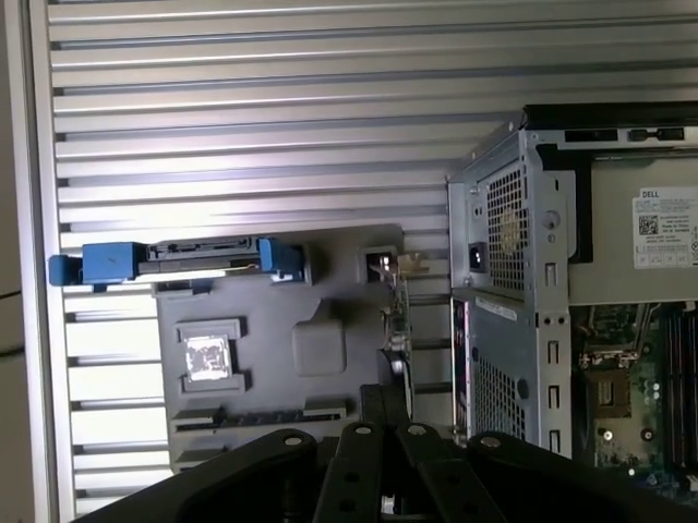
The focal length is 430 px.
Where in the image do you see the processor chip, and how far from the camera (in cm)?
[208,357], 36.2 cm

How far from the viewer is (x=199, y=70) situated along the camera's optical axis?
1.230ft

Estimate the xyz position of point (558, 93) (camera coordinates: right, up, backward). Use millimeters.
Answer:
(184, 152, -375)

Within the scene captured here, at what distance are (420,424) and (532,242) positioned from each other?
126 mm

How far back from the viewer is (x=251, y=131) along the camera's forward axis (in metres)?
0.376

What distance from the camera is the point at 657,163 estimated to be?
22.3 centimetres

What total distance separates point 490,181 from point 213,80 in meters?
0.252

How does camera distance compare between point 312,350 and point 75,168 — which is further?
point 75,168

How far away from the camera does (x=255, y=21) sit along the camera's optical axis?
1.225ft

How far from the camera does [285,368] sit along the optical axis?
374mm

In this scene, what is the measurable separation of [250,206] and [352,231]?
0.304 feet

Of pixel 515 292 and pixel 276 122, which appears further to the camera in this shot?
pixel 276 122

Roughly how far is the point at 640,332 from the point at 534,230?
222 mm

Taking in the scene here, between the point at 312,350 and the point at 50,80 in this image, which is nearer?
the point at 312,350

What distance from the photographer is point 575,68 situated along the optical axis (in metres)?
0.374

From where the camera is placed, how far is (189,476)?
0.296ft

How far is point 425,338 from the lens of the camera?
38.1 cm

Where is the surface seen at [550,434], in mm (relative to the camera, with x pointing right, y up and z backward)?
(98, -82, -209)
